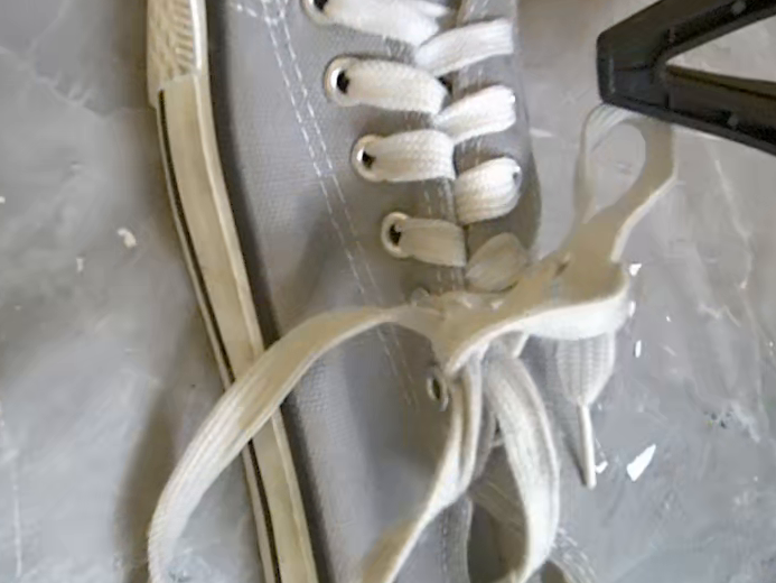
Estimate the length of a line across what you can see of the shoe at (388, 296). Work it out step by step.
Real size ≈ 8.7 cm
Edge pixels: (198, 293), (628, 302)
Size in pixels = sqrt((628 - 198)^2 + (302 - 293)^2) = 430 px
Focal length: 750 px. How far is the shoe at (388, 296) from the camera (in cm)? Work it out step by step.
Distance = focal length * real size / size in pixels = 750 * 8.7 / 430 = 15.2 cm
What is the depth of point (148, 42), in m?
0.16
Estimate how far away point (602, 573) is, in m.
0.24
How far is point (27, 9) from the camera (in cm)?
15.5
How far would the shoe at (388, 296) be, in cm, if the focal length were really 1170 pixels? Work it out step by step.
Distance = focal length * real size / size in pixels = 1170 * 8.7 / 430 = 23.7 cm
